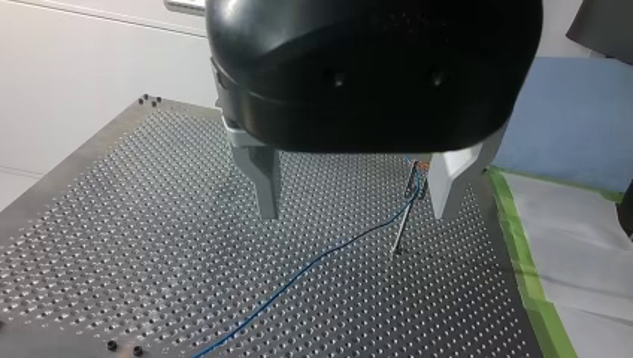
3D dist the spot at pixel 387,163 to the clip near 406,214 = 30 centimeters
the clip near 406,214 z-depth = 71 centimeters
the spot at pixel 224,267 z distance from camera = 64 centimeters
